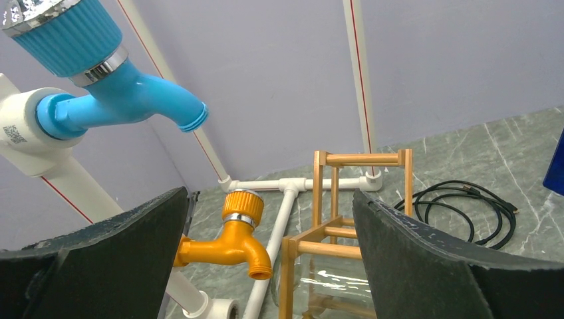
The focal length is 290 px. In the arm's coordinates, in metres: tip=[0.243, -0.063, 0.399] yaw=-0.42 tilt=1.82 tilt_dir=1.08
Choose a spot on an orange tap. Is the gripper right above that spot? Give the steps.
Orange tap: at (235, 248)
Spot straight below the gripper: below the image
Gap right in the image ≈ -0.057 m
Gap up in the image ≈ 0.045 m
Image right, in the arm's axes = (cos(yaw), sin(yaw)) = (cos(-0.42), sin(-0.42)) = (0.913, -0.408)
Image up, in the arm's axes = (-sin(yaw), cos(yaw)) = (0.408, 0.913)
Move = gap right × image right + gap up × image up = -0.057 × (0.913, -0.408) + 0.045 × (0.408, 0.913) = (-0.034, 0.064) m
Goal = tip + move = (0.243, -0.063) + (-0.034, 0.064) = (0.209, 0.001) m
Distance to move = √((-0.034)² + 0.064²) = 0.072 m
Lined up (within 0.02 m)? 0.072 ≥ 0.02, so no
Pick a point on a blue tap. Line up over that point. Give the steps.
Blue tap: at (67, 31)
Spot straight below the gripper: below the image
Gap right in the image ≈ -0.060 m
Gap up in the image ≈ 0.014 m
Image right, in the arm's axes = (cos(yaw), sin(yaw)) = (cos(-0.42), sin(-0.42)) = (0.913, -0.408)
Image up, in the arm's axes = (-sin(yaw), cos(yaw)) = (0.408, 0.913)
Move = gap right × image right + gap up × image up = -0.060 × (0.913, -0.408) + 0.014 × (0.408, 0.913) = (-0.049, 0.037) m
Goal = tip + move = (0.243, -0.063) + (-0.049, 0.037) = (0.194, -0.026) m
Distance to move = √((-0.049)² + 0.037²) = 0.061 m
Lined up before moving (within 0.02 m)? 0.061 ≥ 0.02, so no
